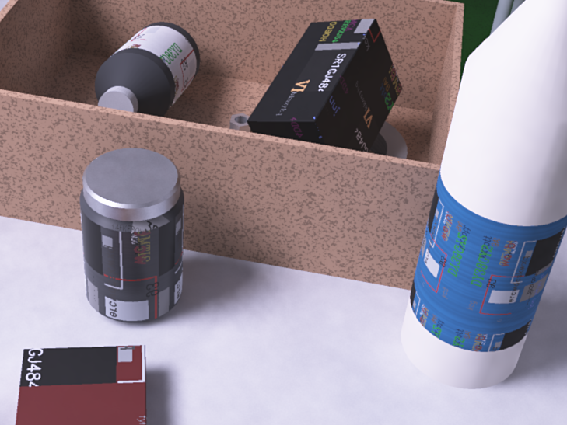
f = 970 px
What's the depth to the jar at (132,234)? Roughly is fine. Answer: 645 millimetres
what is distance of the spot at pixel (6,137) to the camera
Roughly is fine. Answer: 731 millimetres
What is the depth value of the spot at pixel (174,1)? Roughly is fine. Answer: 922 millimetres
Tell me the distance from the viewpoint to the bottle at (148,71). Roughly is fine. Answer: 811 millimetres
Is distance camera to the box at (331,88) smaller than 400 millimetres? Return a boolean. Answer: false
Tell me which of the spot at pixel (205,198) and the nut at (239,122) sits nearer to the lens. Answer: the spot at pixel (205,198)
what is distance of the spot at pixel (281,127) to the camera
Roughly is fine. Answer: 751 millimetres
Give me the range from the camera to the spot at pixel (218,13). Roughly is fine. Answer: 922 millimetres
